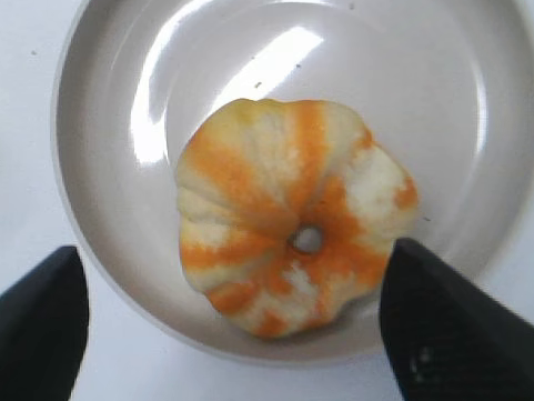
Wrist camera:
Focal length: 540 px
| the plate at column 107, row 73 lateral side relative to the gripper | Left. |
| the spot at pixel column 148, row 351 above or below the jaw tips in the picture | Below. |
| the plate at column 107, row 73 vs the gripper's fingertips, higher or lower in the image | Higher. |
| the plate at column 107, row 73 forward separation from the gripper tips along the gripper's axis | 0.18 m. |
